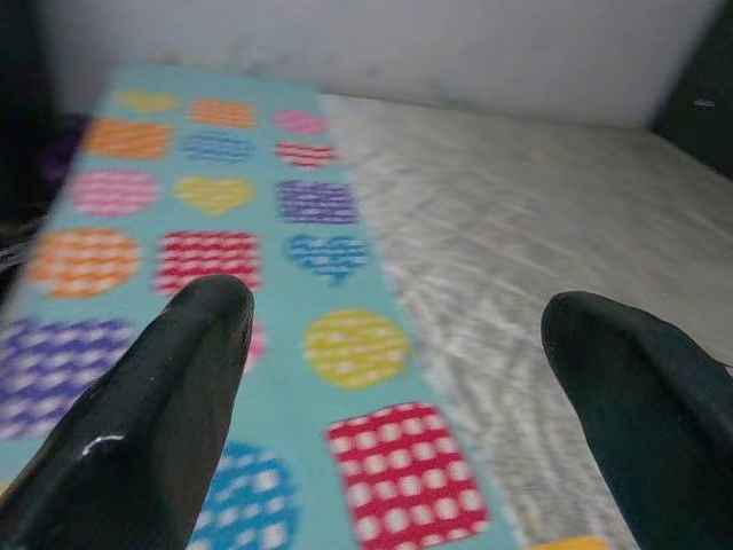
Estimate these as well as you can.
the spot at pixel (686, 241) z distance from camera = 104.3 cm.
distance camera to the spot at pixel (473, 489) = 47.1 cm.
nearest to cam (the spot at pixel (515, 203)|the spot at pixel (83, 164)) = The spot at pixel (83, 164).
the spot at pixel (7, 346) z distance from camera = 48.4 cm.
front-most of the spot at pixel (583, 235), the spot at pixel (61, 236) = The spot at pixel (61, 236).
the spot at pixel (473, 489) to the spot at pixel (583, 235) dist = 64.6 cm.
3D distance between the spot at pixel (7, 346) and the spot at pixel (686, 241) = 121.6 cm.
the spot at pixel (83, 164) ↔ the spot at pixel (61, 236) distance = 18.6 cm.
